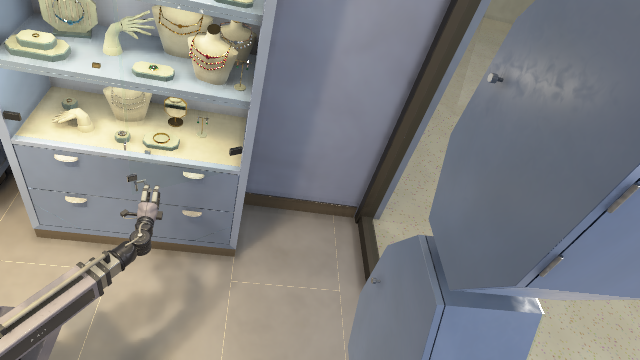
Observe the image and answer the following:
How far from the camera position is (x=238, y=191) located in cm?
196.9

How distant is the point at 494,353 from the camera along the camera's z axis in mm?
967

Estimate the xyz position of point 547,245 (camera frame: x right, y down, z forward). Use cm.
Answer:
(33.2, 9.6, 61.8)

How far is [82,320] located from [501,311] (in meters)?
1.797

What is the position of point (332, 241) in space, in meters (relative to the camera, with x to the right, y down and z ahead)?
(0.076, 0.374, 2.574)

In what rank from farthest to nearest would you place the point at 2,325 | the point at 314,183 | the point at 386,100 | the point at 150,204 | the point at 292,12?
the point at 314,183 > the point at 386,100 > the point at 292,12 > the point at 150,204 > the point at 2,325

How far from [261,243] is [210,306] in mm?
477

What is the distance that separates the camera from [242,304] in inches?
84.48

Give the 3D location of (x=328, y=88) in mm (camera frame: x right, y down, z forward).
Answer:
(42, -449, 2078)

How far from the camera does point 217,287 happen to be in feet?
7.151

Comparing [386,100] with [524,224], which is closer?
[524,224]

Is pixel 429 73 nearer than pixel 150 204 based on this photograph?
No

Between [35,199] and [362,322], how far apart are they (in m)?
1.605

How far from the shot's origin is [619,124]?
1.729 feet

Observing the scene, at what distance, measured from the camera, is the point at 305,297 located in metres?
2.258

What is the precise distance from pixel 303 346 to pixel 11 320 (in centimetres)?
127.1

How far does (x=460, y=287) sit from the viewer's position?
82.7 cm

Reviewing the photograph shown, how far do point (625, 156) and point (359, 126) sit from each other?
176.3 centimetres

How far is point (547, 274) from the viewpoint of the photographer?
654 millimetres

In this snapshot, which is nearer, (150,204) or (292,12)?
(150,204)

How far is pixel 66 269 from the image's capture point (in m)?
2.060

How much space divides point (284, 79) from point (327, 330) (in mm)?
1271

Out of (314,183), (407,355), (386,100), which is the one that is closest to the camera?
(407,355)
